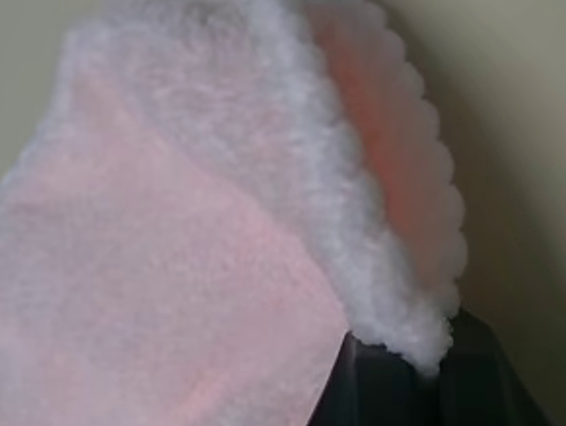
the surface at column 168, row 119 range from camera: 0.17 m
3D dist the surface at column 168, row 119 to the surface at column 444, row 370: 0.09 m
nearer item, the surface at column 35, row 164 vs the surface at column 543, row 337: the surface at column 543, row 337
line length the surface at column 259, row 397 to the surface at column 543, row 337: 0.06 m
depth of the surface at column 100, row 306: 0.19 m
